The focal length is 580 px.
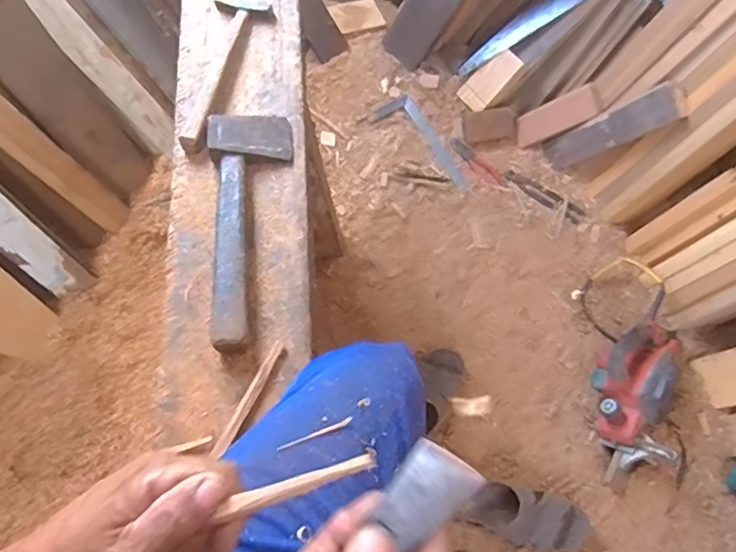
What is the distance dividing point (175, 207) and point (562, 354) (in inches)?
35.59

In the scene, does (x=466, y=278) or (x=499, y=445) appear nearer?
(x=499, y=445)

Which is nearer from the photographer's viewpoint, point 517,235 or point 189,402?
point 189,402

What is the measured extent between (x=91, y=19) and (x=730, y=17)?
1249 millimetres

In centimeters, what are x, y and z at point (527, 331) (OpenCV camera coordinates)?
(36.4, 12.6, 132.8)

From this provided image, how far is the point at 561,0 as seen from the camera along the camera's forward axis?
1.397 meters

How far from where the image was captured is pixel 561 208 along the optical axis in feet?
4.728

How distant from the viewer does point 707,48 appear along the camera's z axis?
1129 mm

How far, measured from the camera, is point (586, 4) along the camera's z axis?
1373mm

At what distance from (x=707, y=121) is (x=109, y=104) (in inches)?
46.95

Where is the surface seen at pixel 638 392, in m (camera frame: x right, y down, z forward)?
(0.531, 0.228, 1.146)

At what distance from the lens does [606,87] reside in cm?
131.7

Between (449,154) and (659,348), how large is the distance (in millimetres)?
669

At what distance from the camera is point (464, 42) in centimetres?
155.4

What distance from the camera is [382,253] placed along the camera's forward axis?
54.58 inches

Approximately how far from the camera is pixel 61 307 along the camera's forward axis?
3.605 feet

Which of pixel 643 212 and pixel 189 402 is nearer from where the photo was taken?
pixel 189 402

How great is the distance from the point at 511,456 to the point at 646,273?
0.530 metres

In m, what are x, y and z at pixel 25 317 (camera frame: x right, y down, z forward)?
(-0.612, 0.075, 1.043)

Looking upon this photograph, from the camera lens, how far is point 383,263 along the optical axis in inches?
54.42

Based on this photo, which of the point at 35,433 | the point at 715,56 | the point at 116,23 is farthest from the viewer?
the point at 116,23

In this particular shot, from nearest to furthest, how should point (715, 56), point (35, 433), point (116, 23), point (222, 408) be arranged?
1. point (222, 408)
2. point (35, 433)
3. point (715, 56)
4. point (116, 23)

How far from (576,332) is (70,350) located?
1.049 m
